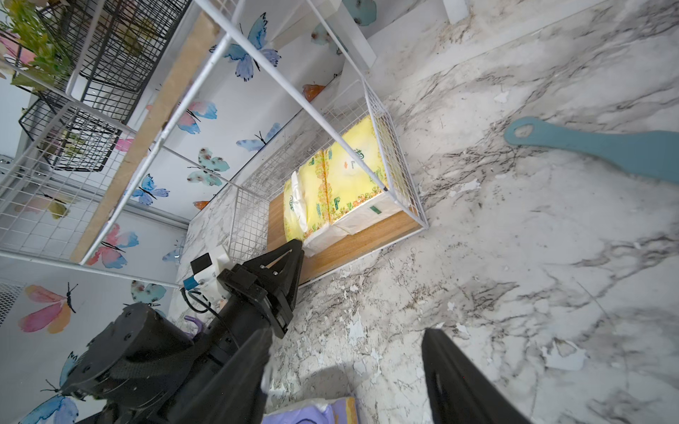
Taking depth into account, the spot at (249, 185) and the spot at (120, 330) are 467 mm apart.
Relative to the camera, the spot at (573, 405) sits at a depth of 165 mm.
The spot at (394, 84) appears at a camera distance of 387 mm.
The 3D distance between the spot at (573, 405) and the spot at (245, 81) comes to 682 mm.
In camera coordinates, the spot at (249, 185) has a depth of 619 mm.
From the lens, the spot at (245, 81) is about 553 mm away.
